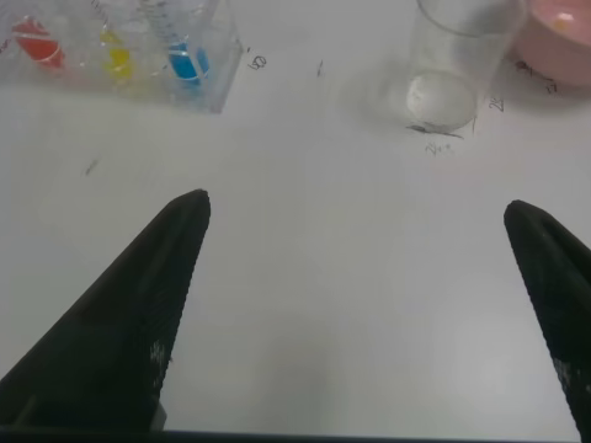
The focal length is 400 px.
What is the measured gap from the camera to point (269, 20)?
0.426 meters

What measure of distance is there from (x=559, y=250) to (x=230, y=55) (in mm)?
379

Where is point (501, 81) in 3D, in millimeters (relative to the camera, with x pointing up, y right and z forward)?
(132, 195, 364)

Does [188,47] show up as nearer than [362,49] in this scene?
Yes

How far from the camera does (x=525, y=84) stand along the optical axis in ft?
1.181

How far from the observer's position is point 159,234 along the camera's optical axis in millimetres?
96

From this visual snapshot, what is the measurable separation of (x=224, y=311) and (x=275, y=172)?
12.4cm

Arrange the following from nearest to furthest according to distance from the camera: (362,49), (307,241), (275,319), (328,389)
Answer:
(328,389) < (275,319) < (307,241) < (362,49)

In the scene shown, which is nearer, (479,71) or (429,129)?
(479,71)

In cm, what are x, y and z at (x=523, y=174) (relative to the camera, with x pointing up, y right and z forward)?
(4.0, 19.3, 32.3)

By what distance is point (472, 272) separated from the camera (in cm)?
29.5

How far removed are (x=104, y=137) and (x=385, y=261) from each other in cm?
28.1

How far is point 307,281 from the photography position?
0.307 meters

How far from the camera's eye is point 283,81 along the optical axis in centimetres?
38.9

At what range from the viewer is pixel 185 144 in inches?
14.57

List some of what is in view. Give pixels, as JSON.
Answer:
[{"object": "beaker", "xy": [456, 62]}]

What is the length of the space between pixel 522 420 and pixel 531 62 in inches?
11.52

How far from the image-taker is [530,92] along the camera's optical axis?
1.167 ft
